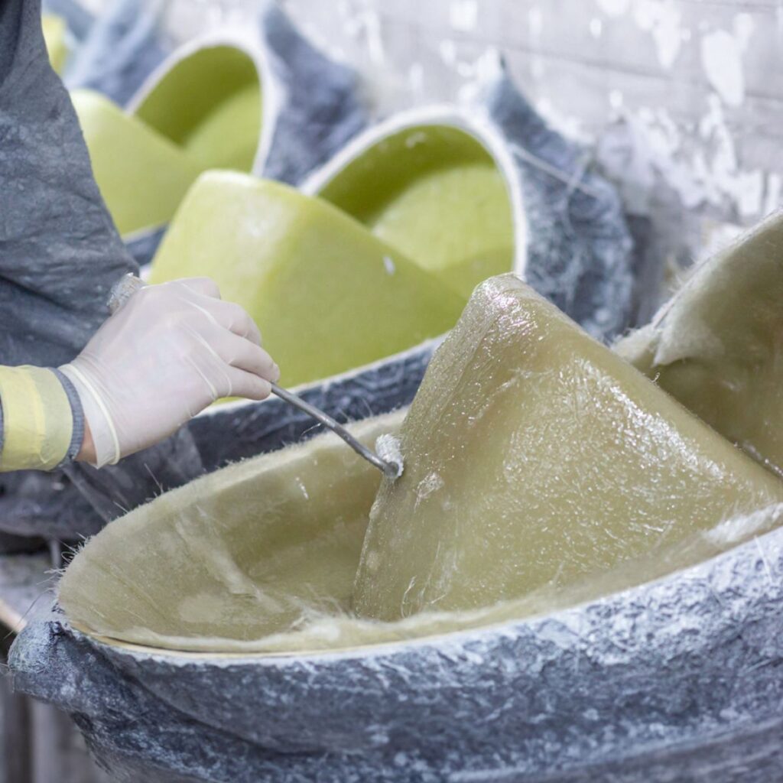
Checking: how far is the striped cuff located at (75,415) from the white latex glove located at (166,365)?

2.9 in.

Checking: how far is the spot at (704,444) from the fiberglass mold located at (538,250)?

22.5 in.

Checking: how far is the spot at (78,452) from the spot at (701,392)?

18.8 in.

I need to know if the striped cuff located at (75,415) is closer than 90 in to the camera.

Yes.

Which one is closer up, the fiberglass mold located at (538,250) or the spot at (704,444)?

The spot at (704,444).

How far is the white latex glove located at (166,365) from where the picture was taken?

45.6 in.

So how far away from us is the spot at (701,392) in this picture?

50.4 in.

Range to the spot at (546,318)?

44.5 in.

